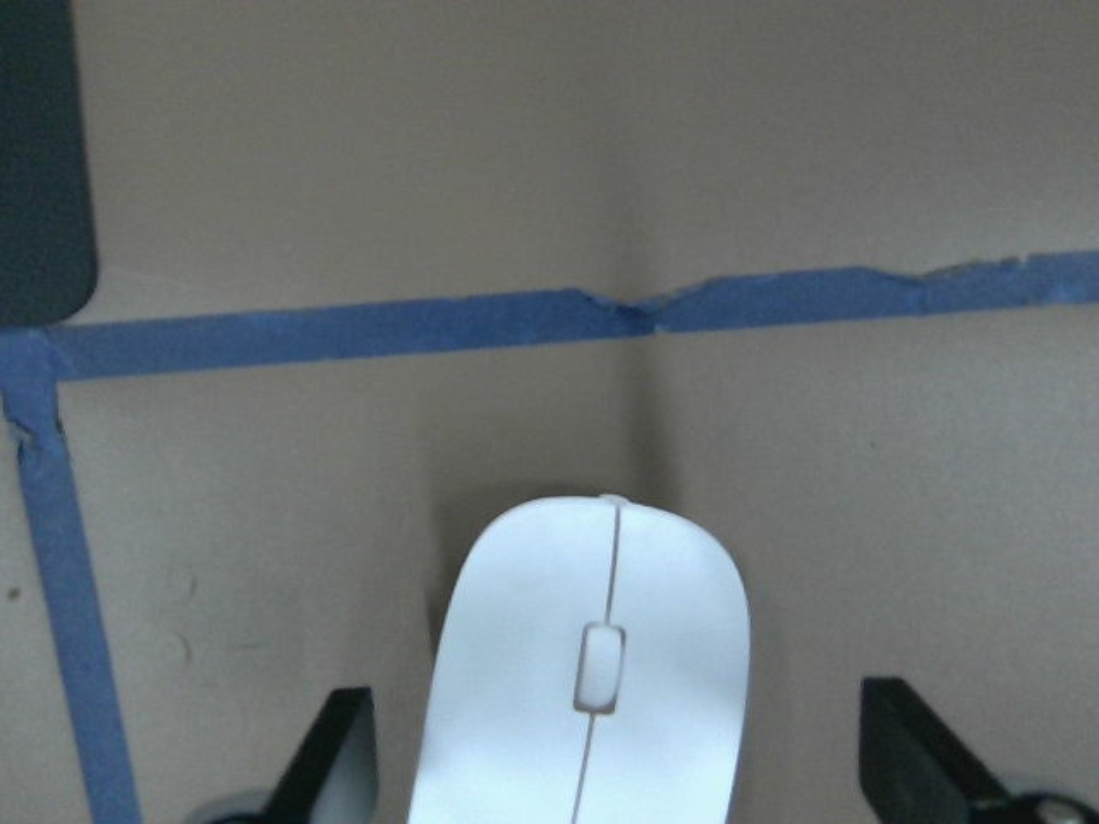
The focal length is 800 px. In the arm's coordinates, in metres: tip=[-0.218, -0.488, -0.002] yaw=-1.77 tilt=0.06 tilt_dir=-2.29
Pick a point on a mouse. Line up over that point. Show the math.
Mouse: at (584, 685)
Spot straight below the gripper: (611, 699)
Error right in the image ≈ -0.007 m
Error up in the image ≈ 0.014 m
Image right, in the arm's axes = (cos(yaw), sin(yaw)) = (cos(-1.77), sin(-1.77)) = (-0.198, -0.980)
Image up, in the arm's axes = (-sin(yaw), cos(yaw)) = (0.980, -0.198)
Move = error right * image right + error up * image up = -0.007 * (-0.198, -0.980) + 0.014 * (0.980, -0.198) = (0.015, 0.004) m
Goal = tip + move = (-0.218, -0.488) + (0.015, 0.004) = (-0.203, -0.484) m
Distance to move = sqrt(0.015^2 + 0.004^2) = 0.016 m
Already lined up (within 0.02 m)? 0.016 < 0.02, so yes
